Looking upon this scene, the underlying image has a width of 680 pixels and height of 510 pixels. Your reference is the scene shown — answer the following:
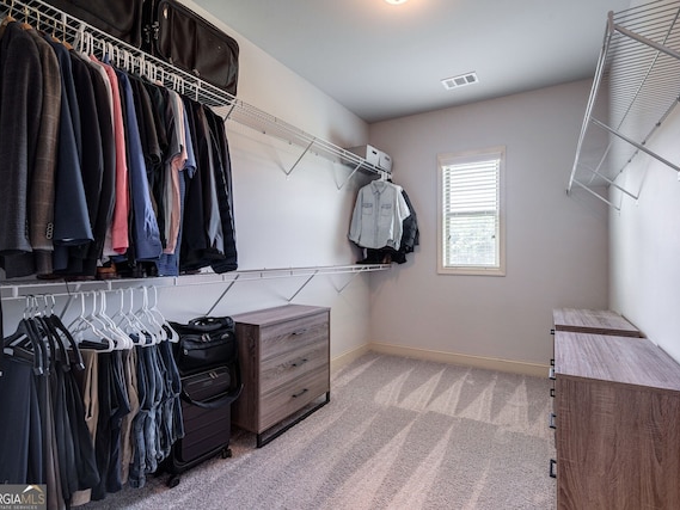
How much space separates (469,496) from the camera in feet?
5.35

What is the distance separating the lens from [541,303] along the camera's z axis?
3170 millimetres

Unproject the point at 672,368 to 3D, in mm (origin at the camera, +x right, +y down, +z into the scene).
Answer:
(1258, 430, 1275)

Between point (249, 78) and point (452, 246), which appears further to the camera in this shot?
point (452, 246)

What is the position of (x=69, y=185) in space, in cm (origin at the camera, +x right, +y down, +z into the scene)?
(-87, -22, 116)

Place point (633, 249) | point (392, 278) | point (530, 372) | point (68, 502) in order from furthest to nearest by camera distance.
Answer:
point (392, 278)
point (530, 372)
point (633, 249)
point (68, 502)

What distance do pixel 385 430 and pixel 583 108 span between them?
3136 mm

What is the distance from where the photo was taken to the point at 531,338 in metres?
3.21

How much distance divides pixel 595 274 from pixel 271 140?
295 centimetres

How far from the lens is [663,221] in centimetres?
153

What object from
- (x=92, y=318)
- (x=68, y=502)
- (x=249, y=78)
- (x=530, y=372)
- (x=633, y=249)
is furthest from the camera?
(x=530, y=372)

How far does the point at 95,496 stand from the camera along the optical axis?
1392 millimetres

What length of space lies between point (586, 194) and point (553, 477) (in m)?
2.35

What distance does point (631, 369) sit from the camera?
1.27m

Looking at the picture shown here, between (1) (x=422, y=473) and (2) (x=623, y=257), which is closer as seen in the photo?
(1) (x=422, y=473)

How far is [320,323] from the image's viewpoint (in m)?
2.59

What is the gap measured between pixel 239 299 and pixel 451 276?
2188mm

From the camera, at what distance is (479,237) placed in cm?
352

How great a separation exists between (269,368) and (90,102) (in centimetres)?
157

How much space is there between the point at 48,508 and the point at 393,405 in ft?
6.51

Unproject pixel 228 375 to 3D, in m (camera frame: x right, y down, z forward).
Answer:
(-0.62, 0.68, 2.00)

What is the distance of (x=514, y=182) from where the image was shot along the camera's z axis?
3.29 meters
